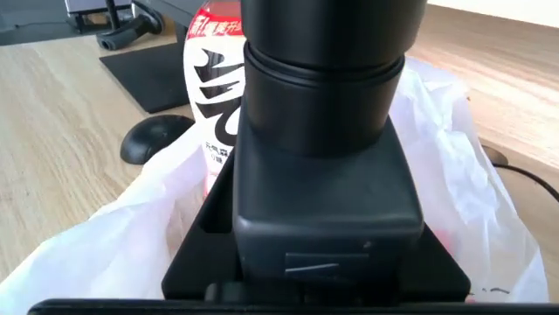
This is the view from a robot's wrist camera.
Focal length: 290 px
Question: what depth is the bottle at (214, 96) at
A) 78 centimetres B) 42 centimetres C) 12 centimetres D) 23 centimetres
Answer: C) 12 centimetres

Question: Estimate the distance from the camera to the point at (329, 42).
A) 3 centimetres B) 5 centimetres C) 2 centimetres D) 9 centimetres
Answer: B) 5 centimetres

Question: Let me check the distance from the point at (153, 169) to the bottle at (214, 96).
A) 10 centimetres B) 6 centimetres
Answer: A) 10 centimetres

